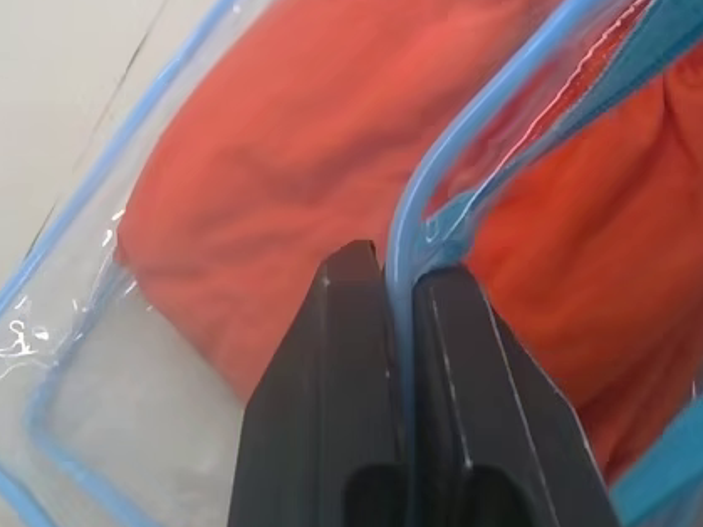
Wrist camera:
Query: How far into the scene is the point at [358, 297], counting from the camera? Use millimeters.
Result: Roughly 74 mm.
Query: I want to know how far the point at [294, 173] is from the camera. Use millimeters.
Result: Roughly 169 mm from the viewpoint.
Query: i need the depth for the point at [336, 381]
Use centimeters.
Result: Its depth is about 6.4 cm.
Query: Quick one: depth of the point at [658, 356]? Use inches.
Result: About 4.9 in.
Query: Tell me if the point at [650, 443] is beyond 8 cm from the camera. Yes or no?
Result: Yes
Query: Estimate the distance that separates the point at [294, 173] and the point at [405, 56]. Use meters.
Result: 0.041 m
